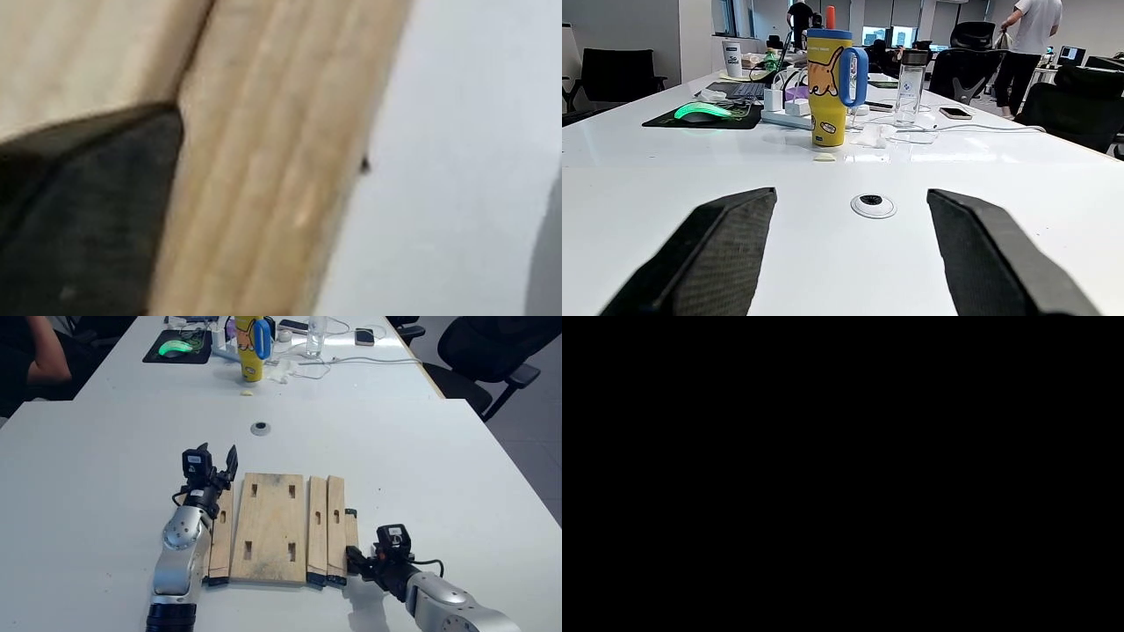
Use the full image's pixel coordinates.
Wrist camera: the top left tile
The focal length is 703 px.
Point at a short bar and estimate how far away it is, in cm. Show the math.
Position in the image: (312, 45)
Edge pixels: (196, 50), (377, 107)
Apparent size = √((377 − 196)² + (107 − 50)²) = 190 px
True size ≈ 2.9 cm
Distance = focal length × true size ÷ apparent size = 703 × 2.9 ÷ 190 = 10.7 cm
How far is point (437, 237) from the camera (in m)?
0.104
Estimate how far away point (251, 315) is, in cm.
9.7
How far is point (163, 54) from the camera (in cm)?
10.2
